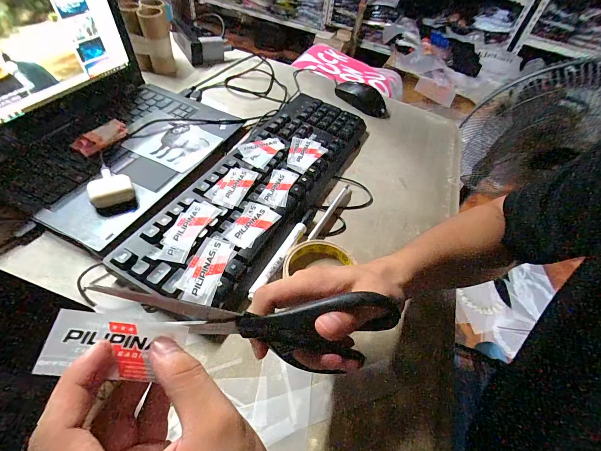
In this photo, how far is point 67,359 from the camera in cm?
15.3

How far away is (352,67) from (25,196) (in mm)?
979

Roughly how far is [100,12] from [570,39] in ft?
8.411

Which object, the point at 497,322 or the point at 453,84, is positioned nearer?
the point at 497,322

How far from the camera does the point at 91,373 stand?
0.466 ft

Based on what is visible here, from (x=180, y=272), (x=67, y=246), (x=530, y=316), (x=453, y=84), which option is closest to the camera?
(x=180, y=272)

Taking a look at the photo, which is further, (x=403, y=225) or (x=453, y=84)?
(x=453, y=84)

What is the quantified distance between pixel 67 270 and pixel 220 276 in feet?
0.570

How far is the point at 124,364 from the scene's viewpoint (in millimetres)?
162

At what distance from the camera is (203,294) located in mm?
305

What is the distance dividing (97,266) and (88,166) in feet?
0.571

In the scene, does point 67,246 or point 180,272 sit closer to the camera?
point 180,272

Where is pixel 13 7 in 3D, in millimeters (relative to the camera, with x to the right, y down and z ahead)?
(-356, -270, 378)

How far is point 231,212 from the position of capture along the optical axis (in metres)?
0.375

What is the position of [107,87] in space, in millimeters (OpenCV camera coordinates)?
(-322, -230, 509)

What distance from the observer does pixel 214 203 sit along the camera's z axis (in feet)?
1.237

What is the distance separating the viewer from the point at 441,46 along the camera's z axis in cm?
198.3

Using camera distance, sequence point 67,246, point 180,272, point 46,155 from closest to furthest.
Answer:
1. point 180,272
2. point 67,246
3. point 46,155

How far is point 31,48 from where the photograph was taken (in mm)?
408

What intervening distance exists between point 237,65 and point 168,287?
1.846 ft

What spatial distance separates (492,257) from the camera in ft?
1.100

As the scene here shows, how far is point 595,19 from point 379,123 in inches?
90.09

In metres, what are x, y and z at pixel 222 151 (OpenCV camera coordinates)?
(-0.127, -0.121, 0.497)
